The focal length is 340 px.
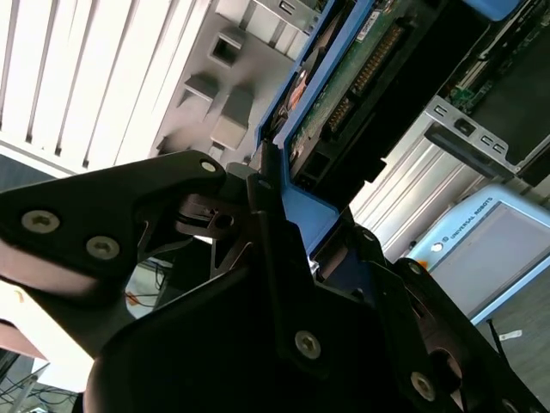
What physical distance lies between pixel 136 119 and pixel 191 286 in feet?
2.994

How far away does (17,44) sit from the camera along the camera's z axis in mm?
410

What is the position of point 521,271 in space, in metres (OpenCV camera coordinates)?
(0.413, 0.112, 0.563)

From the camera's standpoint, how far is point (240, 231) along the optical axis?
0.368 ft

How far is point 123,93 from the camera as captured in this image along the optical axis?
0.441 m

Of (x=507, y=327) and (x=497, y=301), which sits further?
(x=507, y=327)

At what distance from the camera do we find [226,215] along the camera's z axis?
10.9 cm

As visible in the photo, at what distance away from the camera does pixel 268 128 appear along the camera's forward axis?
8.69 inches

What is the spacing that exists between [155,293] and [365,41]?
1.598 metres

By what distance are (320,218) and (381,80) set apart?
0.055 metres

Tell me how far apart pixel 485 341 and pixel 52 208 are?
0.120 meters

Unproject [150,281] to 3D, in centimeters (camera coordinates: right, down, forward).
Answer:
(-54.8, 34.3, 150.9)

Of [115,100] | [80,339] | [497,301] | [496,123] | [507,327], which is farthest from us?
[507,327]

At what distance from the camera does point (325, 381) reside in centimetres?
6.6

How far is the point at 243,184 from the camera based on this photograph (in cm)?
11.8

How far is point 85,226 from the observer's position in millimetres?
70

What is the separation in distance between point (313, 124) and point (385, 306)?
0.262ft

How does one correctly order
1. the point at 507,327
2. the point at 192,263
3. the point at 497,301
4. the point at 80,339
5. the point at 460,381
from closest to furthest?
the point at 80,339 < the point at 460,381 < the point at 497,301 < the point at 192,263 < the point at 507,327

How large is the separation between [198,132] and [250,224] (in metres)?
0.387

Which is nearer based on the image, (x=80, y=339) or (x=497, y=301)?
(x=80, y=339)

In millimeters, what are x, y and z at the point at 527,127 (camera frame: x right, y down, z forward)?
(246, -75, 327)

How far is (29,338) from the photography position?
0.070m

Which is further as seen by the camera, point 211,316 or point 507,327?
point 507,327
